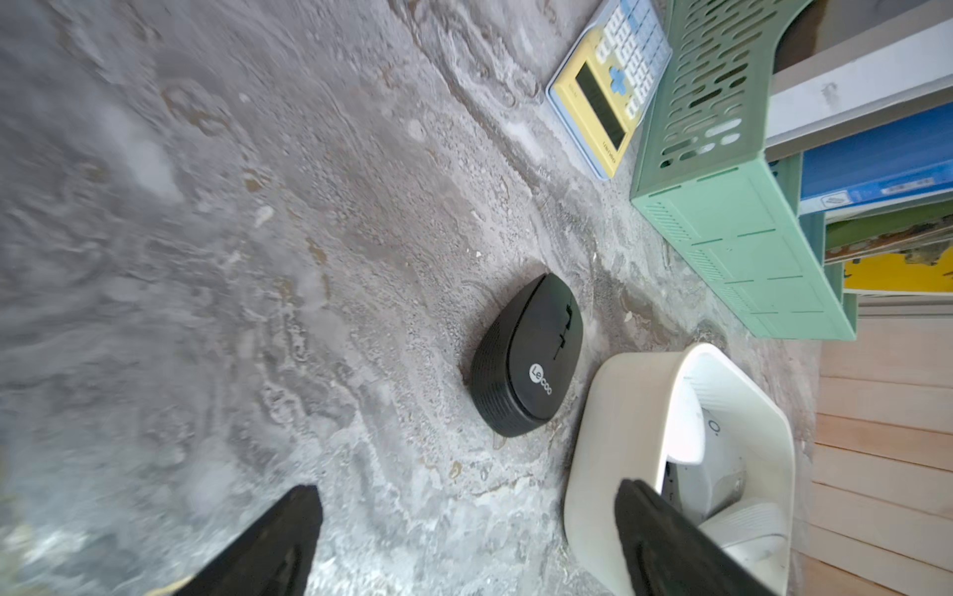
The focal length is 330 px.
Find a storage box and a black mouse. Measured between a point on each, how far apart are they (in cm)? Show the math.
Storage box: at (609, 413), depth ~ 21.0 cm
Black mouse: at (526, 355), depth ~ 17.8 cm
Gap across the image ~ 7.0 cm
Depth gap = 21.0 - 17.8 = 3.2 cm
Total distance = sqrt(gap across the image**2 + depth gap**2) = sqrt(7.0**2 + 3.2**2) = 7.7 cm
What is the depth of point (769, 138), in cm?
24.7
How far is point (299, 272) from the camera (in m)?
0.143
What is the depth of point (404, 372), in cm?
16.8
